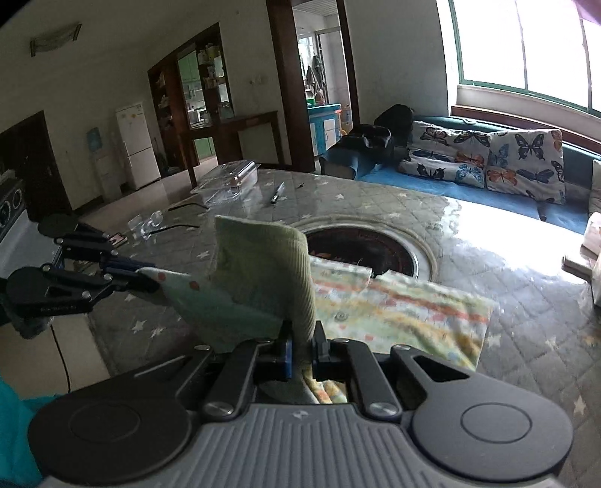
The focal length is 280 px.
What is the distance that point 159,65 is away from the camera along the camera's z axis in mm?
3470

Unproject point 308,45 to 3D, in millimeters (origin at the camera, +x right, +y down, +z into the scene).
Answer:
(128, -3227, 3306)

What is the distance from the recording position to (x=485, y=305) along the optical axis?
0.938 ft

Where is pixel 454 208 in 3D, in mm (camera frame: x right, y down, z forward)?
(330, -109, 528)

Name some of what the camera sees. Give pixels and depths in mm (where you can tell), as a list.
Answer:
- round inset (361,247): 455 mm
- garment (398,312): 317 mm
- table (488,263): 366 mm
- pen (277,192): 698 mm
- clear plastic box (233,176)

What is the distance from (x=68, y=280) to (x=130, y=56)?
5.599 m

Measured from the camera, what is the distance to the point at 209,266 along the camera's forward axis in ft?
1.520

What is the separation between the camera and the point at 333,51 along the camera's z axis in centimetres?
350.2

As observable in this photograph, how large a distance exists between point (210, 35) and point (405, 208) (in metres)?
3.730

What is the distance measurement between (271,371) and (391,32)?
7.880ft

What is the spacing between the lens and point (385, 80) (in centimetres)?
181.3

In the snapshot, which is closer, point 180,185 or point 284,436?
point 284,436

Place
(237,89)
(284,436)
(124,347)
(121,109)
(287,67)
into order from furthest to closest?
(121,109)
(237,89)
(287,67)
(124,347)
(284,436)

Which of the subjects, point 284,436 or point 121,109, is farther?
point 121,109

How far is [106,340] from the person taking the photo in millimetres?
336

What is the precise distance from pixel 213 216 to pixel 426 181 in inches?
53.76

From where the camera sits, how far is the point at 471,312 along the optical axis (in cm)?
28.5

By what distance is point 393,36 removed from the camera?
1.539 meters
